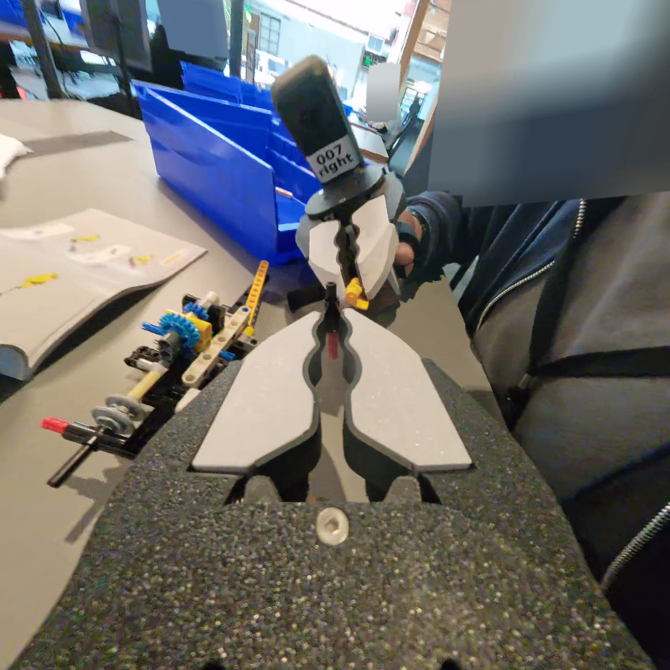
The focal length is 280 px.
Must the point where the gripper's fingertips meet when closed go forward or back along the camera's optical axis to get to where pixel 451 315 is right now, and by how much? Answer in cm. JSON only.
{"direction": "forward", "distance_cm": 21.6}

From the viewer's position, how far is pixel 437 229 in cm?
36.2

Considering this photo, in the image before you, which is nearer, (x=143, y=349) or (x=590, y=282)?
(x=143, y=349)

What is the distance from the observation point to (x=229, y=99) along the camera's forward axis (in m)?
0.613

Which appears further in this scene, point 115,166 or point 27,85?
point 27,85

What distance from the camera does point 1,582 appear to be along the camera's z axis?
106mm

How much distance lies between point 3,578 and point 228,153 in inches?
12.82

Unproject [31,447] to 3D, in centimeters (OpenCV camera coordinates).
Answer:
(-15.0, 5.5, 13.9)

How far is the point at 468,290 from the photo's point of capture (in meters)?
0.373

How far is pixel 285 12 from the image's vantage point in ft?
14.009

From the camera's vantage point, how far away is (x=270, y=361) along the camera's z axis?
9.4 centimetres

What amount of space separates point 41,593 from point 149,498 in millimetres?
110

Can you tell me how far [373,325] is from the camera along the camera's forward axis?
114mm

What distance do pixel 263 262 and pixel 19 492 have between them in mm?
221

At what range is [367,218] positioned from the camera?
0.658 ft

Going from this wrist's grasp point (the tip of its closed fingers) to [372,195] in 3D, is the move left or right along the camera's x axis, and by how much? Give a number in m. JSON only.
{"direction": "right", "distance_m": 0.030}

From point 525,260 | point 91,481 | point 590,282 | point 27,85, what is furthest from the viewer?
point 27,85

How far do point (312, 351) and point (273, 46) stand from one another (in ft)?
20.466

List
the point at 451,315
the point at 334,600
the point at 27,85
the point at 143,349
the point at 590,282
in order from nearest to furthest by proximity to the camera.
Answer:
the point at 334,600 < the point at 143,349 < the point at 590,282 < the point at 451,315 < the point at 27,85

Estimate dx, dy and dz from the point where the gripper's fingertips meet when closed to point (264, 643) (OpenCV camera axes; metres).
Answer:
(-0.009, 0.051, -0.106)

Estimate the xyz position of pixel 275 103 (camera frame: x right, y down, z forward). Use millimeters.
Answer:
(-42, -164, 200)

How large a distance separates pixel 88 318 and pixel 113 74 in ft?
8.479

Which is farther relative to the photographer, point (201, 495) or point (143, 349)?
point (143, 349)

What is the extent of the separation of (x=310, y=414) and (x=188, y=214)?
375mm

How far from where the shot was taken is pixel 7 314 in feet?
0.559

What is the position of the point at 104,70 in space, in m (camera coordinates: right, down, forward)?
(-1.480, -1.695, 1.802)

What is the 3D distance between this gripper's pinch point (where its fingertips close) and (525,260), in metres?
0.233
